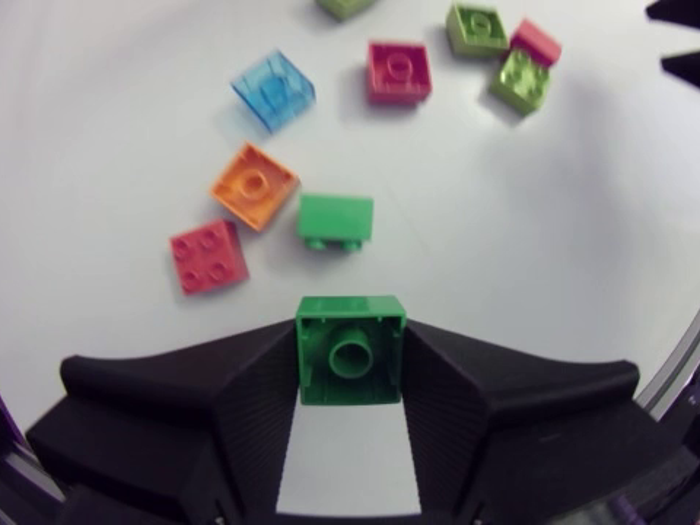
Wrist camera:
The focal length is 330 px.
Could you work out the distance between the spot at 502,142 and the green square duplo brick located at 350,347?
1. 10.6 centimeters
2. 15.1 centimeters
2. 15.1 centimeters
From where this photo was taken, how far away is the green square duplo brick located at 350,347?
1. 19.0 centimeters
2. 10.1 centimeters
2. 10.1 centimeters
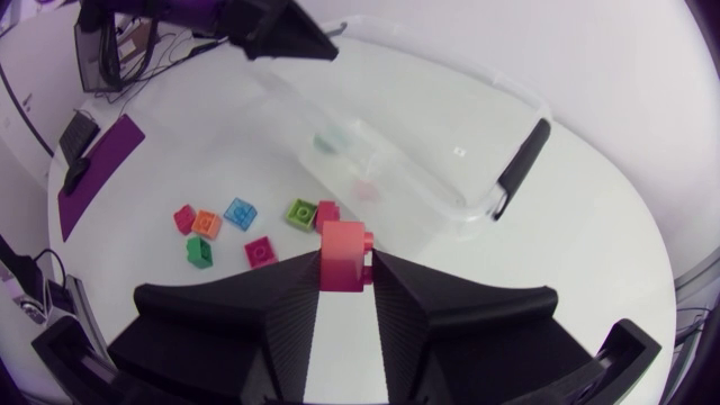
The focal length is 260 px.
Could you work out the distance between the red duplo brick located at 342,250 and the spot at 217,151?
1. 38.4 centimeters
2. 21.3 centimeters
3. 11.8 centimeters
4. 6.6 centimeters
1. 38.4 centimeters
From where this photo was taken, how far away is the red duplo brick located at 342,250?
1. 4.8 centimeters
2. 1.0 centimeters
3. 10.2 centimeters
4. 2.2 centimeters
3. 10.2 centimeters
